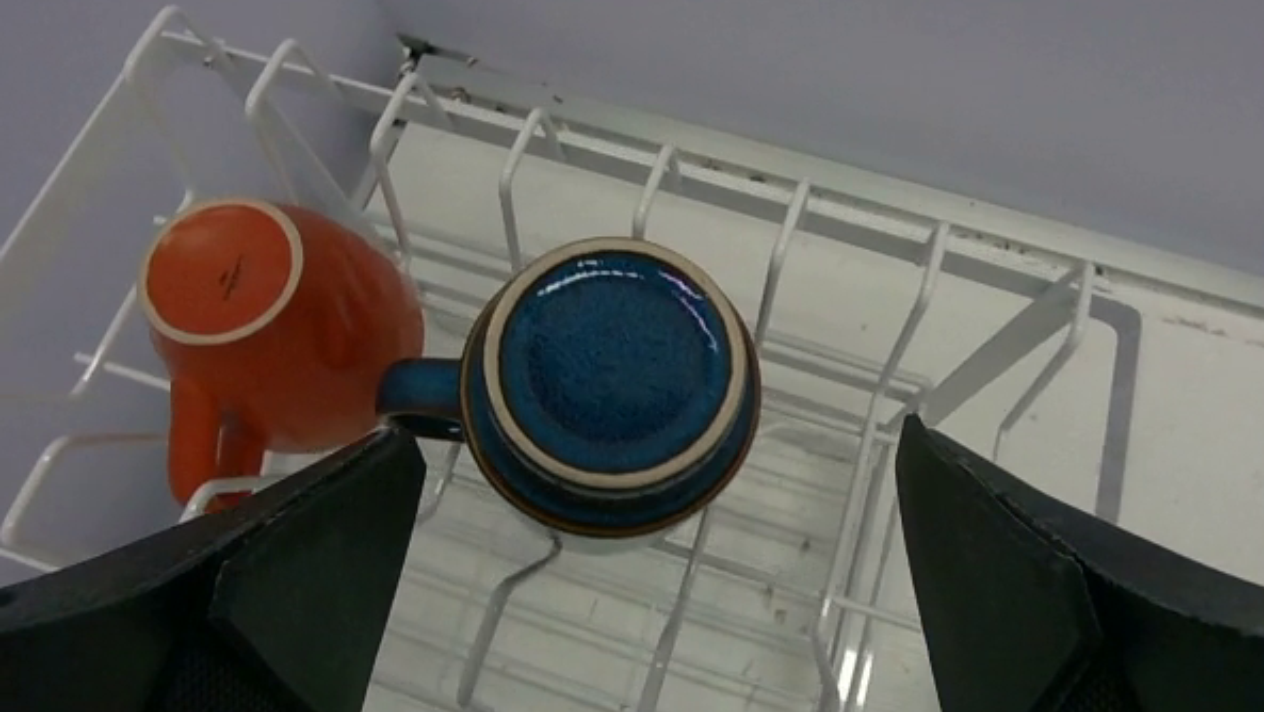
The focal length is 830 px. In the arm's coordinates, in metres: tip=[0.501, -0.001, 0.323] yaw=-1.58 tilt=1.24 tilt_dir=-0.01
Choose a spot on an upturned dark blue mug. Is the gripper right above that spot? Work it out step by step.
Upturned dark blue mug: pixel (612, 386)
Where the gripper would land: (650, 493)
Offset right in the image ≈ -0.007 m
Offset up in the image ≈ 0.020 m
Image right, in the arm's axes = (cos(yaw), sin(yaw)) = (cos(-1.58), sin(-1.58)) = (-0.009, -1.000)
Image up, in the arm's axes = (-sin(yaw), cos(yaw)) = (1.000, -0.009)
Move = offset right × image right + offset up × image up = -0.007 × (-0.009, -1.000) + 0.020 × (1.000, -0.009) = (0.020, 0.007) m
Target = tip + move = (0.501, -0.001) + (0.020, 0.007) = (0.521, 0.006) m
Distance to move = √(0.020² + 0.007²) = 0.021 m
Lined up (within 0.02 m)? 0.021 ≥ 0.02, so no
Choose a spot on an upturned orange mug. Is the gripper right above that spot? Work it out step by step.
Upturned orange mug: pixel (273, 318)
Where the gripper would land: (650, 493)
Offset right in the image ≈ -0.086 m
Offset up in the image ≈ 0.044 m
Image right, in the arm's axes = (cos(yaw), sin(yaw)) = (cos(-1.58), sin(-1.58)) = (-0.009, -1.000)
Image up, in the arm's axes = (-sin(yaw), cos(yaw)) = (1.000, -0.009)
Move = offset right × image right + offset up × image up = -0.086 × (-0.009, -1.000) + 0.044 × (1.000, -0.009) = (0.045, 0.086) m
Target = tip + move = (0.501, -0.001) + (0.045, 0.086) = (0.546, 0.085) m
Distance to move = √(0.045² + 0.086²) = 0.097 m
Lined up (within 0.02 m)? 0.097 ≥ 0.02, so no
